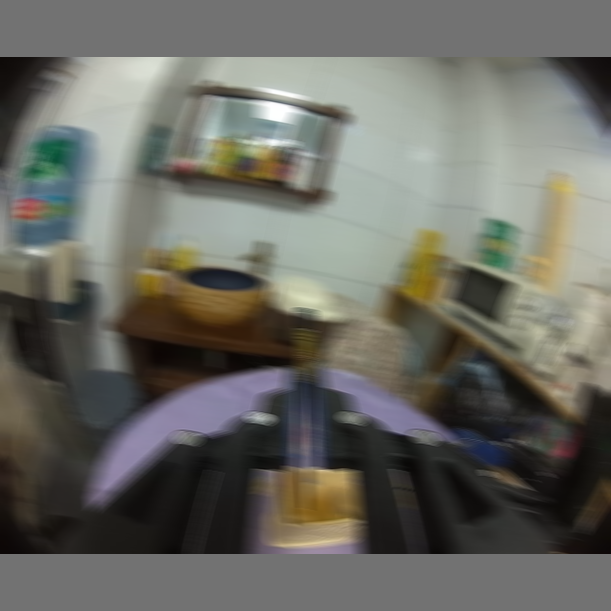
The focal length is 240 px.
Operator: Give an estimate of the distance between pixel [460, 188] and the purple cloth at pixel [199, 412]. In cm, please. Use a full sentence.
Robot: Between pixel [460, 188] and the purple cloth at pixel [199, 412], the distance is 152.6 centimeters.
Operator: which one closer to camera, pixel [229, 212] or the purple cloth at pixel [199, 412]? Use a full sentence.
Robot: Pixel [229, 212] and the purple cloth at pixel [199, 412] differ in depth, and the closer of them is the purple cloth at pixel [199, 412].
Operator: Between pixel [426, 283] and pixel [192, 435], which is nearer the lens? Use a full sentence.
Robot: Between pixel [192, 435] and pixel [426, 283], the one that comes first in depth is pixel [192, 435].
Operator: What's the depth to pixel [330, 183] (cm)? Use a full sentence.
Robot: The camera is separated from pixel [330, 183] by 103.1 centimeters.
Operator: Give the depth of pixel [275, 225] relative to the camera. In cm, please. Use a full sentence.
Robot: The picture puts pixel [275, 225] at a depth of 106.2 centimeters.
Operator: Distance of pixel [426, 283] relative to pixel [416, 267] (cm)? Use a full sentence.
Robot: As the crow flies, pixel [416, 267] to pixel [426, 283] is 10.5 centimeters.
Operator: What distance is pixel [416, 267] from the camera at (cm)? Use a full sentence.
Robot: Pixel [416, 267] appears at a camera distance of 111.2 centimeters.
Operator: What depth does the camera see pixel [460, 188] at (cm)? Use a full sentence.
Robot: The distance between the lens and pixel [460, 188] is 97.3 centimeters.
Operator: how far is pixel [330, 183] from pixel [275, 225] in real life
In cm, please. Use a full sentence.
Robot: A straight line from pixel [275, 225] to pixel [330, 183] would be 35.0 centimeters long.
